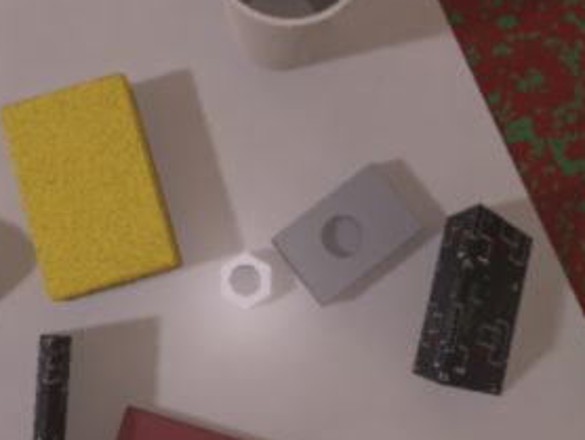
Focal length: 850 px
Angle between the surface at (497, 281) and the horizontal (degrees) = 54 degrees
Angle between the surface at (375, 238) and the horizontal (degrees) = 0 degrees
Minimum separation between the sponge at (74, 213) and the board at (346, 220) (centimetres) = 5 centimetres
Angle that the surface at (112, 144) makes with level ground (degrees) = 0 degrees
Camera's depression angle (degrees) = 84 degrees
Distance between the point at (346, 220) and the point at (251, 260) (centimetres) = 5 centimetres
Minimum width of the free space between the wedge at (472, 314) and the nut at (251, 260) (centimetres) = 8 centimetres
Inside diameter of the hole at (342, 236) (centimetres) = 2 centimetres
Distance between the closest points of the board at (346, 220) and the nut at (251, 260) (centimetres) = 1 centimetre
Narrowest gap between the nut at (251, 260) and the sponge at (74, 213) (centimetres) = 2 centimetres
